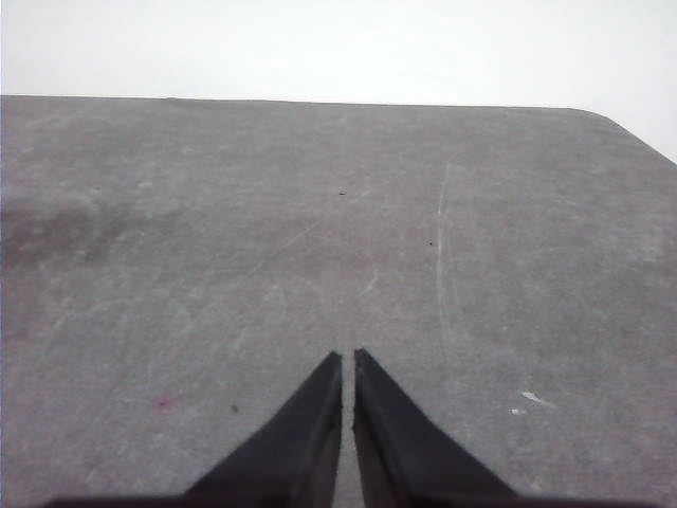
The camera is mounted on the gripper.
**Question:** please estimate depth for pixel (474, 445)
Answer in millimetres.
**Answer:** Depth: 233 millimetres.

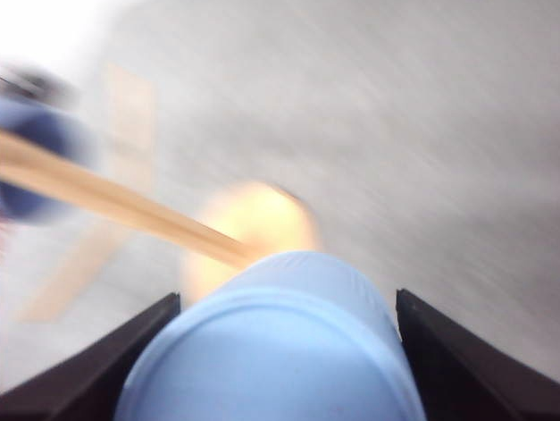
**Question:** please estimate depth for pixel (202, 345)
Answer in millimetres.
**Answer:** Depth: 83 millimetres.

